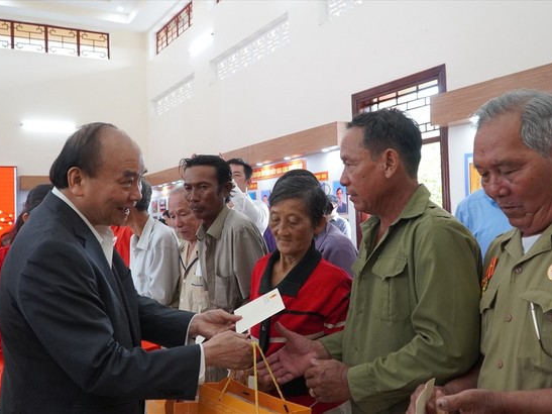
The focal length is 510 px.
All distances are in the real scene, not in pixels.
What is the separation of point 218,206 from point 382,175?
133 centimetres

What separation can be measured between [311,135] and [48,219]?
5164 mm

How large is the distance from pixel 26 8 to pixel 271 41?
7.26m

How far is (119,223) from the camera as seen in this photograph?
5.31 feet

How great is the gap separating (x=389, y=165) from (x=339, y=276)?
514 millimetres

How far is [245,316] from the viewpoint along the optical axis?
1618 mm

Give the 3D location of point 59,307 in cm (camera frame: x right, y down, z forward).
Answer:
(-56, 26, 133)

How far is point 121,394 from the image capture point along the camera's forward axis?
1374 millimetres

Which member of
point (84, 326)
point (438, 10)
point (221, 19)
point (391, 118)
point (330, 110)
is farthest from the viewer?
point (221, 19)

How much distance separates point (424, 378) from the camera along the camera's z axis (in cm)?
133

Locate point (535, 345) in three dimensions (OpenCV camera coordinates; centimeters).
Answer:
(58, 31, 115)

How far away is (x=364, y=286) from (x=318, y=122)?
222 inches

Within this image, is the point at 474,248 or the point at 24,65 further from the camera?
the point at 24,65

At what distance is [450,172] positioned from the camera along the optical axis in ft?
15.3

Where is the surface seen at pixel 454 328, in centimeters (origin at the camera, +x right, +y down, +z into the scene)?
(47, 32, 135)

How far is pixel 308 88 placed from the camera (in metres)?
7.31

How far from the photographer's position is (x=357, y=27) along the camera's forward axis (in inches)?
245

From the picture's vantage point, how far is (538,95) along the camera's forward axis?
1.25 metres

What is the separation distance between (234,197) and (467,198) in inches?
83.5

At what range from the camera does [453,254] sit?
1386mm

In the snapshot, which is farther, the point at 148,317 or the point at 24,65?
the point at 24,65

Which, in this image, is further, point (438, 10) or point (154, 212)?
point (154, 212)

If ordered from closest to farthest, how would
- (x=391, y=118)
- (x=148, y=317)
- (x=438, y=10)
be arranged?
1. (x=391, y=118)
2. (x=148, y=317)
3. (x=438, y=10)
